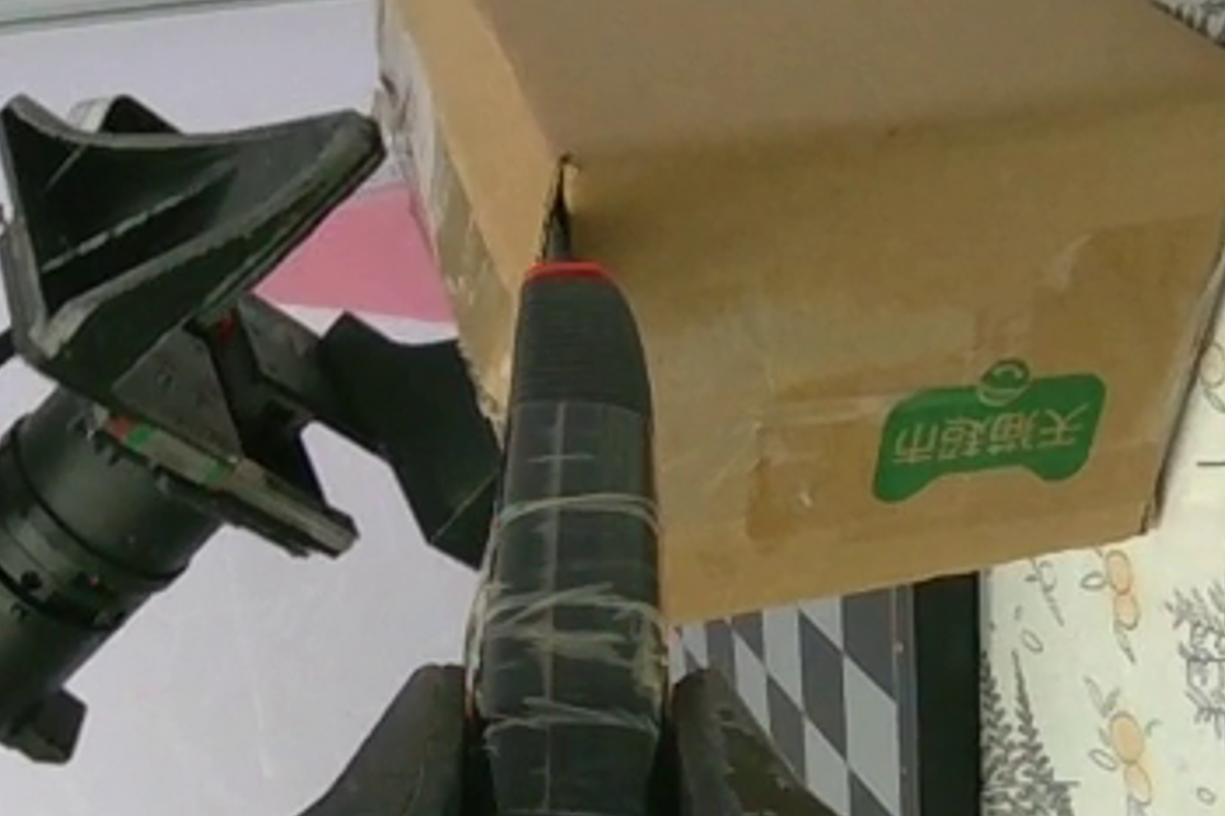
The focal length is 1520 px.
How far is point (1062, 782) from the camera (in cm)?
35.4
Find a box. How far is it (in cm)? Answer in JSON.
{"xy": [883, 145], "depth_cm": 23.2}
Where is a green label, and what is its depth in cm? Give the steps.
Location: (999, 425)
Edge pixels: (883, 440), (1099, 413)
Apparent size = √((1099 − 883)² + (440 − 413)²) = 218 px
True size ≈ 4.1 cm
Depth = focal length × true size / apparent size = 1520 × 4.1 / 218 = 28.6 cm
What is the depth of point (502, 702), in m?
0.13
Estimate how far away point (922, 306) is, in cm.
25.3
